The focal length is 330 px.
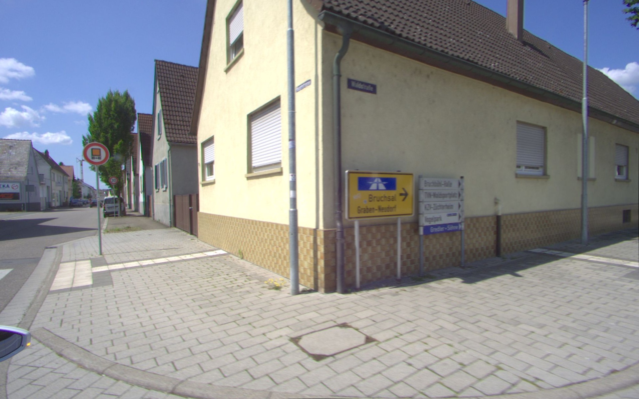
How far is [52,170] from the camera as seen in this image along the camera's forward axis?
188ft

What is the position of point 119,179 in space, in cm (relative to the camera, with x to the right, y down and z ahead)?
(-1594, -200, 2599)

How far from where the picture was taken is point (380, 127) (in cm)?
531

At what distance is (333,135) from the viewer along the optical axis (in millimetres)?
4858

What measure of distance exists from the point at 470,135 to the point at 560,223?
4632mm

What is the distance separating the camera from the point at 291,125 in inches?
183

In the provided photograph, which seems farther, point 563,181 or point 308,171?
point 563,181

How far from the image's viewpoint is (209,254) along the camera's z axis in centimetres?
834

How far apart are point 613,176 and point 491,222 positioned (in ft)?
26.3

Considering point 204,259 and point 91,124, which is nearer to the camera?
point 204,259

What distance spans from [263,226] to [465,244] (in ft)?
13.0

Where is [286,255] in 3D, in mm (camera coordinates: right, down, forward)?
(-591, 847, 5729)

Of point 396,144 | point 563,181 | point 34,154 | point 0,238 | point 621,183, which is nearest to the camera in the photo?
point 396,144

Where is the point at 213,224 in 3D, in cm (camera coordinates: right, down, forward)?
(-320, 54, 979)

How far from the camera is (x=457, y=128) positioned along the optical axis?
647cm

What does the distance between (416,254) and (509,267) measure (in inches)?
88.6

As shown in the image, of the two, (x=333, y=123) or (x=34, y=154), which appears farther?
(x=34, y=154)

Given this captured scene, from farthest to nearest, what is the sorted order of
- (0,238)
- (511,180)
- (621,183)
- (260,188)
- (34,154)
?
(34,154)
(0,238)
(621,183)
(511,180)
(260,188)

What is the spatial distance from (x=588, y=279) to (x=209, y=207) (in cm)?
943

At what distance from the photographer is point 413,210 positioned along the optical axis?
17.8 ft

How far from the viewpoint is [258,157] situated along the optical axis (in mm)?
7093

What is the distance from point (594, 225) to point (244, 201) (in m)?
11.0

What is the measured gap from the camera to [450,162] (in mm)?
6355
